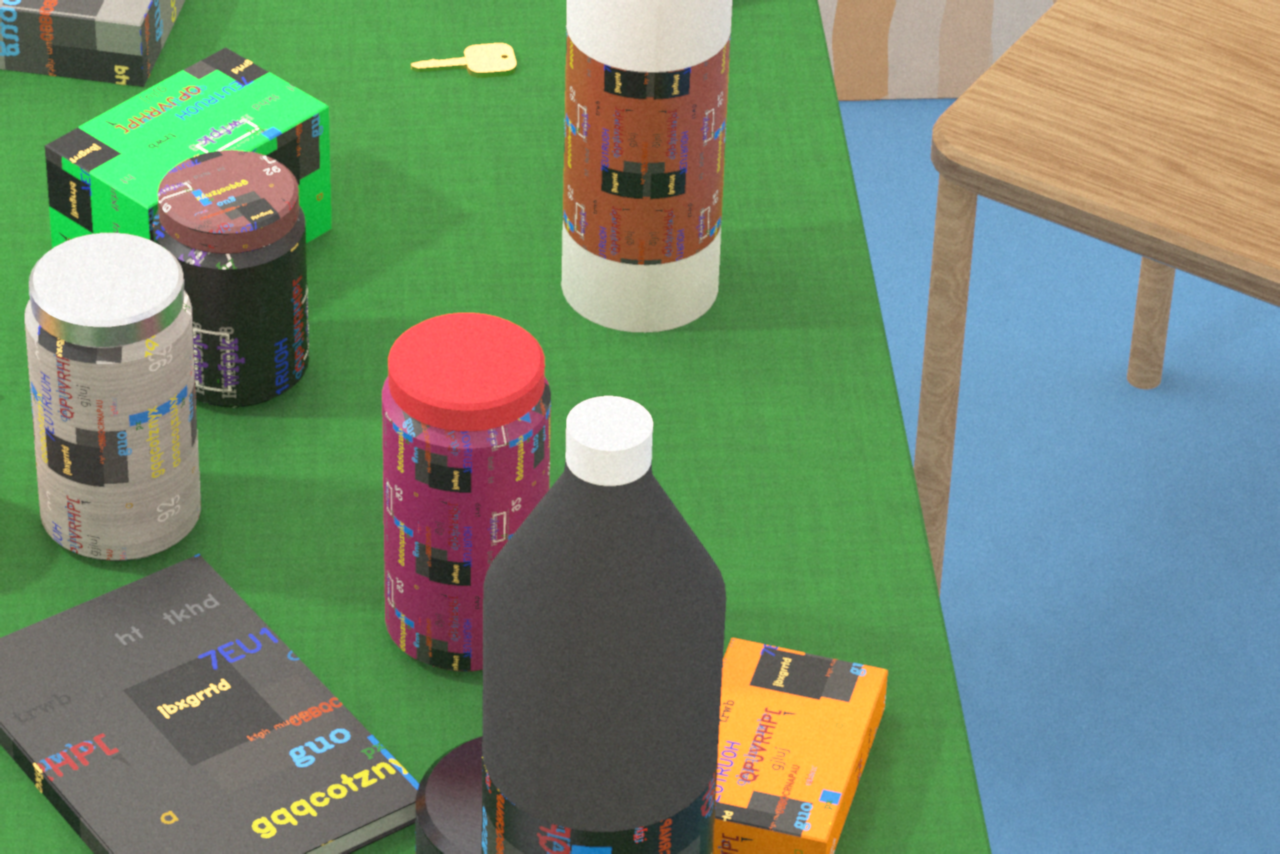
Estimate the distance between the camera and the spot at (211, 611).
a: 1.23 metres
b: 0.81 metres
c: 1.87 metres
c

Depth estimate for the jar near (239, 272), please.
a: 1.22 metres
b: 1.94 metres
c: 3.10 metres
b

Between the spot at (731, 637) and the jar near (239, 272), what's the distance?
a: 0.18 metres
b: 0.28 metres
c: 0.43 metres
b

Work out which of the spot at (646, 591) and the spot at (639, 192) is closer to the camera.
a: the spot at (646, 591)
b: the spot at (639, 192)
a

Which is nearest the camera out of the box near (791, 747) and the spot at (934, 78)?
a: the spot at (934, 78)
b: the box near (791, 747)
b

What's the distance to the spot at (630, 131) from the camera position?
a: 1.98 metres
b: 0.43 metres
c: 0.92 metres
a

